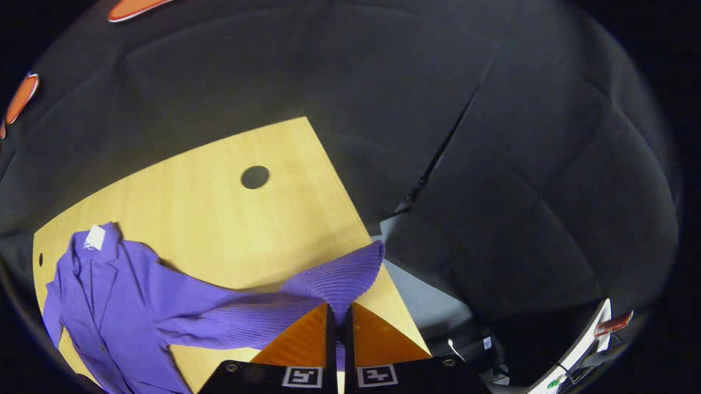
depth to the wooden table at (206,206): 14in
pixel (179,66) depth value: 9in
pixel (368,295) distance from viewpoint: 12in
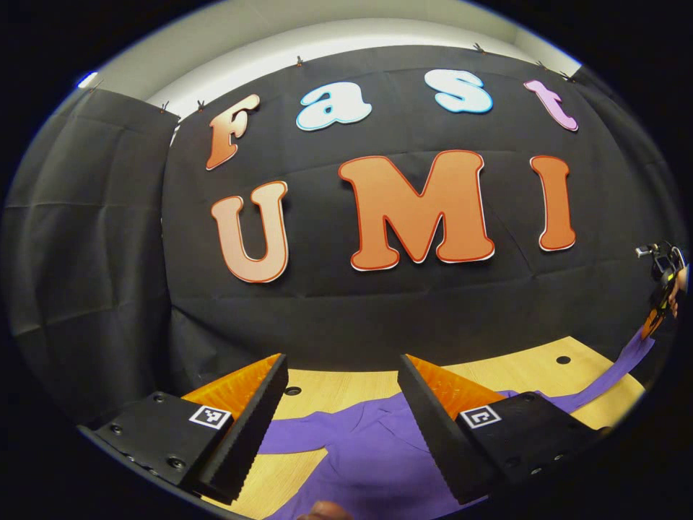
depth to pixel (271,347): 30in
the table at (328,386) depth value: 25in
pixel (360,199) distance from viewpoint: 24in
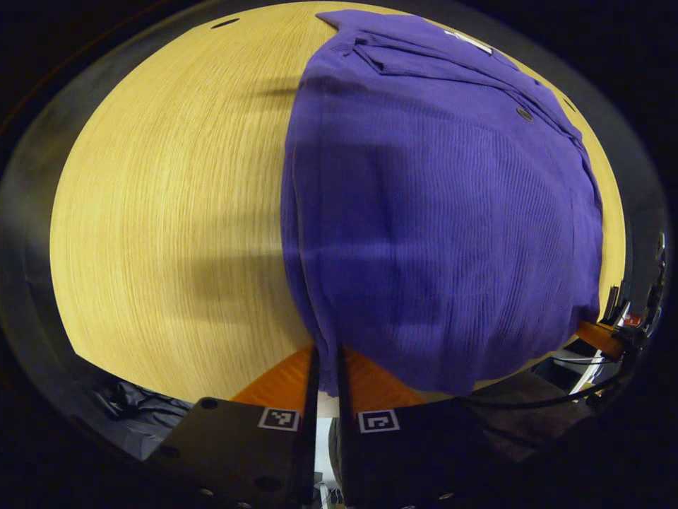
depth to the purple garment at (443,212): 5in
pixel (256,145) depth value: 5in
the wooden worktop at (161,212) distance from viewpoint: 5in
